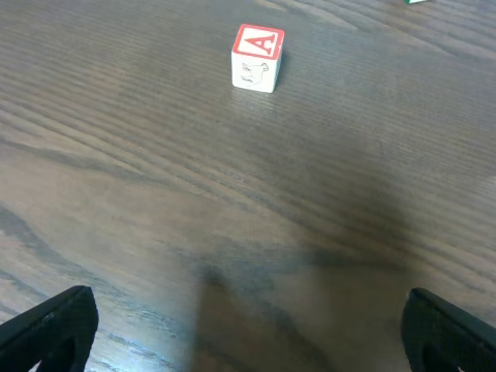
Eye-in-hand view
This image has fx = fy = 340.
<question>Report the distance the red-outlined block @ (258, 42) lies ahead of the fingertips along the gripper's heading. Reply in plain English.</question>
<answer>Moving straight along its axis, the tool tip reaches the level of the red-outlined block @ (258, 42) after 16.9 centimetres.</answer>
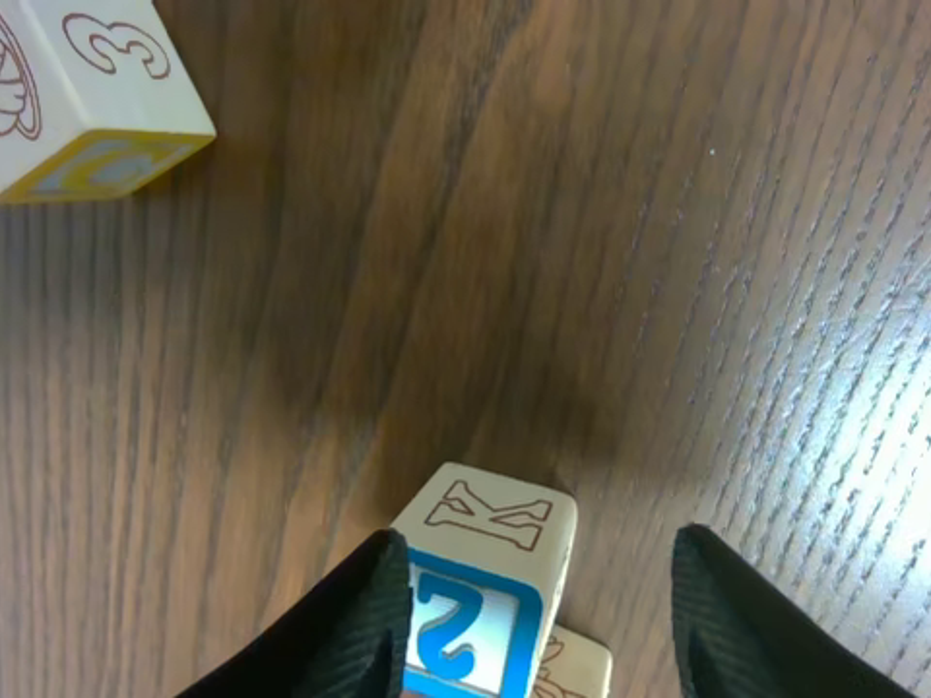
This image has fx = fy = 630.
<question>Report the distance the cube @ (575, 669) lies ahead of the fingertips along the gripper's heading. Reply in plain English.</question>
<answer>Moving straight along its axis, the tool tip reaches the level of the cube @ (575, 669) after 1.8 centimetres.</answer>
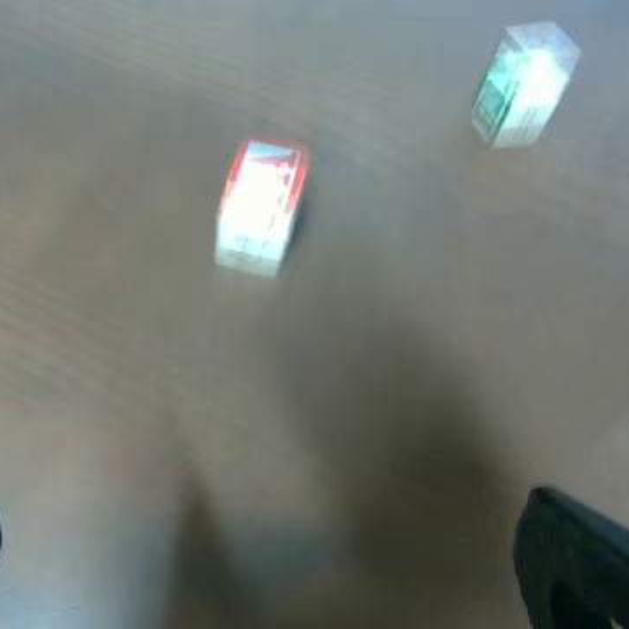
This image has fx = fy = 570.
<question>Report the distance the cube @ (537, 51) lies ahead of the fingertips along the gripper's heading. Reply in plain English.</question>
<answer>Moving straight along its axis, the tool tip reaches the level of the cube @ (537, 51) after 26.1 centimetres.</answer>
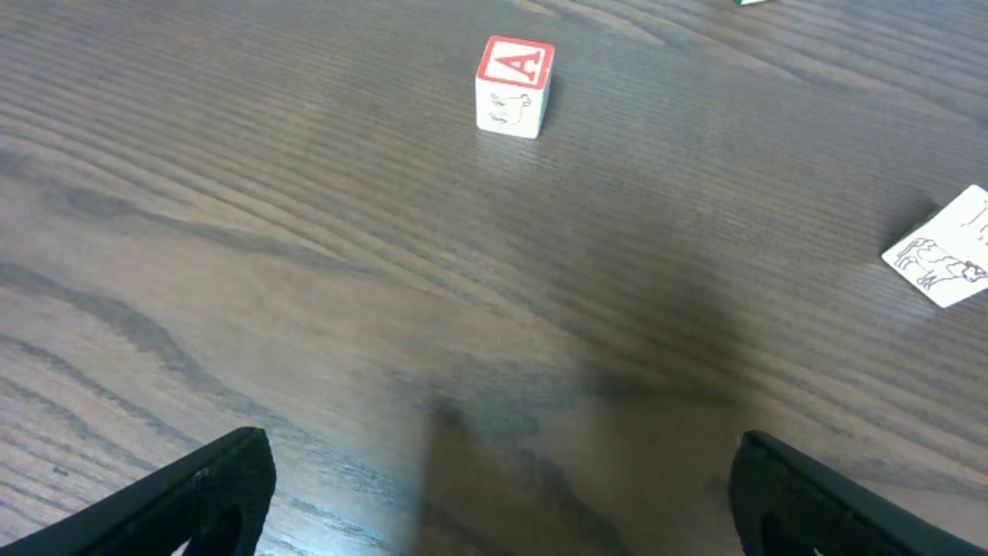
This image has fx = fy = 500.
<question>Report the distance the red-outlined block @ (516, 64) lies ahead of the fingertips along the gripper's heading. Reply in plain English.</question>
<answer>Moving straight along its axis, the tool tip reaches the level of the red-outlined block @ (516, 64) after 16.9 centimetres.</answer>
